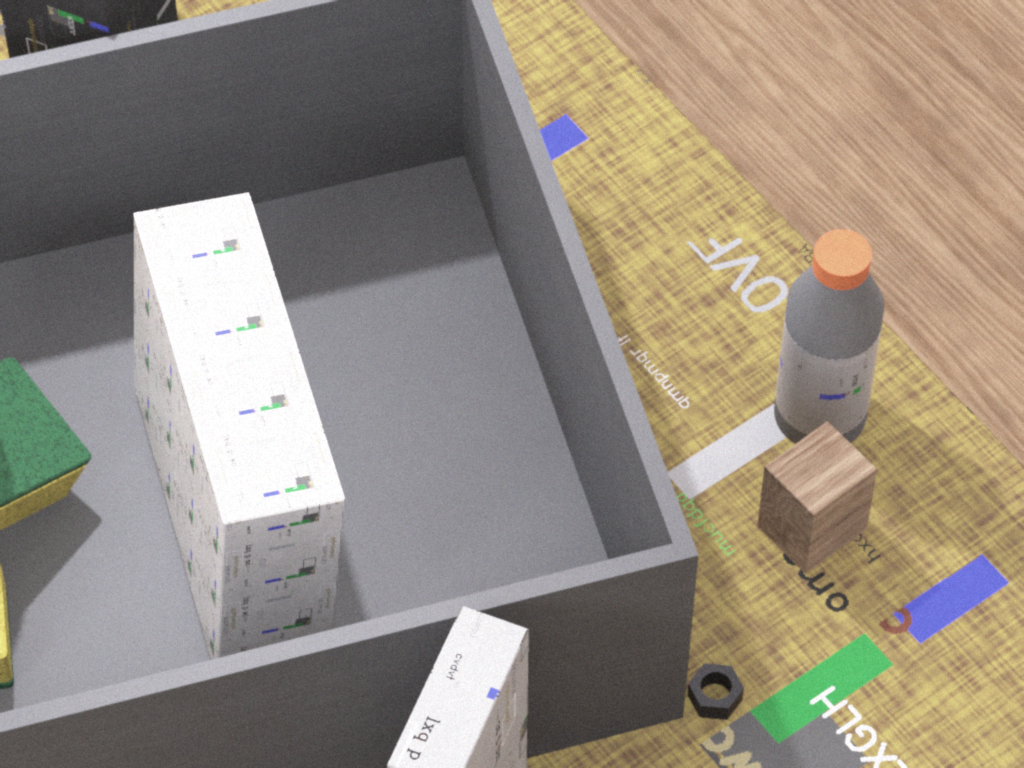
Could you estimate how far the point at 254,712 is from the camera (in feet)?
5.706

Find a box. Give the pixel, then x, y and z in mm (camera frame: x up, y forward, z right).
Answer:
[233, 427], at (-22, 1783, -141)

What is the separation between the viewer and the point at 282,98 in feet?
6.521

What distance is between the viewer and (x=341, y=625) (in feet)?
6.256

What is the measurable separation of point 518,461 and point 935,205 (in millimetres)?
1195

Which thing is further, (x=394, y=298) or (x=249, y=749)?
(x=394, y=298)

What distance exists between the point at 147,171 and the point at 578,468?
0.301 meters

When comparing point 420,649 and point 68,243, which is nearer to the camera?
point 420,649

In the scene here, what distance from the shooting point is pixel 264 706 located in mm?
1737

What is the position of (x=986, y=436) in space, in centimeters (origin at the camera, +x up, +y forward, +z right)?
(-2.9, 197.8, 26.6)

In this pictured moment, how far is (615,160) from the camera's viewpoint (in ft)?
6.836

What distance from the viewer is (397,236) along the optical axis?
2049mm

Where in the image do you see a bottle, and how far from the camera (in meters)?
(830, 341), 1.882 meters

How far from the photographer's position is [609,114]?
2102 millimetres

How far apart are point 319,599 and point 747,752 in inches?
9.51

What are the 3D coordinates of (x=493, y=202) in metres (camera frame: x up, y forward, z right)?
(0.104, 2.019, -0.011)

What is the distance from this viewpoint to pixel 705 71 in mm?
3165

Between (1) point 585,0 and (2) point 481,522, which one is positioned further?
(1) point 585,0

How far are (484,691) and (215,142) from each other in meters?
0.457
